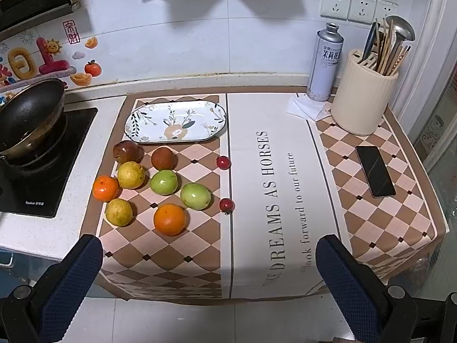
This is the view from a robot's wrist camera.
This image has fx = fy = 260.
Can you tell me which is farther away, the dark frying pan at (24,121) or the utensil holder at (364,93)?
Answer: The dark frying pan, it's more distant.
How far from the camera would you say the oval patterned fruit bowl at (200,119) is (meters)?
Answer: Close to 0.706 m.
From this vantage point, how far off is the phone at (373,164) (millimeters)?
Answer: I'd say 566 mm.
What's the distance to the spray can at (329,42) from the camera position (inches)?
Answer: The spray can at (329,42) sits about 23.1 in away.
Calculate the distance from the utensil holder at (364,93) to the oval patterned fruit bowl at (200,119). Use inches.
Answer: ~17.6 in
